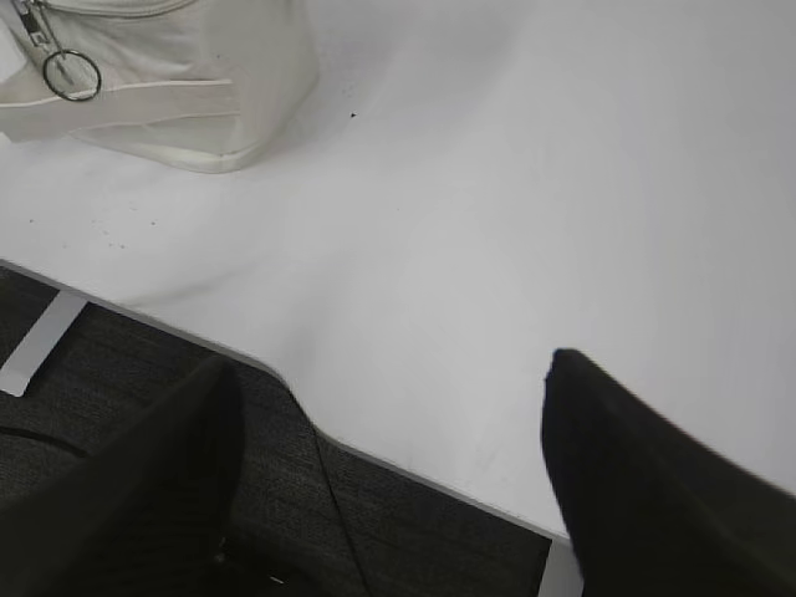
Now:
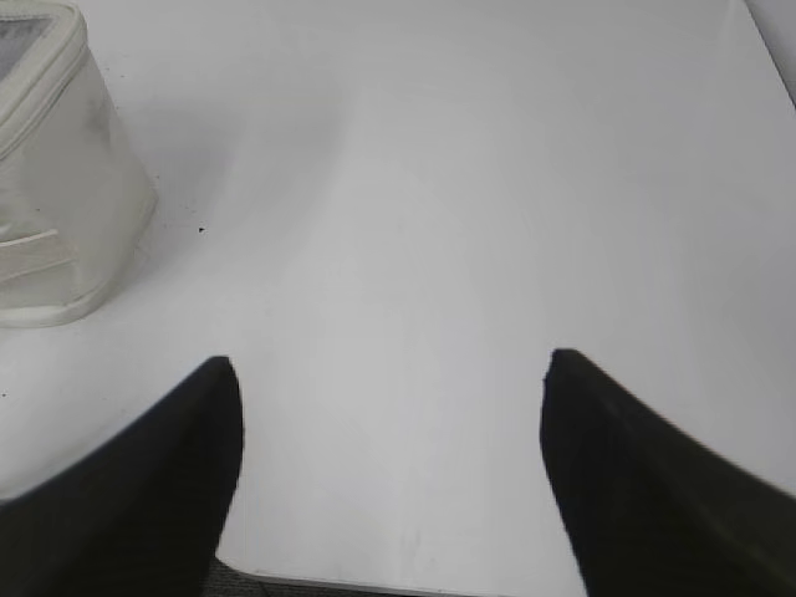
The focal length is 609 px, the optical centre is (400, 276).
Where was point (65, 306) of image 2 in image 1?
[220, 157]
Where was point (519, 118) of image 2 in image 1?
[709, 70]
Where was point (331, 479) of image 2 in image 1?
[422, 377]
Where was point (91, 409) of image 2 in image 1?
[224, 255]
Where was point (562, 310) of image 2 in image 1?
[700, 281]
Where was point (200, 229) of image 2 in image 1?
[352, 115]
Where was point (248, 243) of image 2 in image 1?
[394, 138]
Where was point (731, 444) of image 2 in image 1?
out of view
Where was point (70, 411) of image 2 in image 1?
[206, 251]
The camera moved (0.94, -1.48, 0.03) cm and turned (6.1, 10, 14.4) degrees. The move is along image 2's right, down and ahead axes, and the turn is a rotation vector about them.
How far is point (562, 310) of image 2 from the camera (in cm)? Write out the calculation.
Same point in image 1: (700, 281)
Lens distortion: small
Corrected for the turn = (700, 281) rotated by (-6.1, -10, -14.4) degrees = (579, 286)
Shift in y = 286 - 310 = -24 px
Pixels from centre = 286 - 276 = 10 px
Depth = (focal length * move down - pixels from centre * move ahead) / shift = (609 * (-1.48) - 10 * 0.03) / (-24) = (-901.32 - 0.3) / (-24) = -901.62 / (-24) = 37.6 cm
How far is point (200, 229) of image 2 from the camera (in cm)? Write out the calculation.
Same point in image 1: (352, 115)
Lens distortion: small
Corrected for the turn = (352, 115) rotated by (-6.1, -10, -14.4) degrees = (214, 208)
Shift in y = 208 - 229 = -21 px
Pixels from centre = 208 - 276 = -68 px
Depth = (focal length * move down - pixels from centre * move ahead) / shift = (609 * (-1.48) - (-68) * 0.03) / (-21) = (-901.32 - (-2.04)) / (-21) = -899.28 / (-21) = 42.8 cm
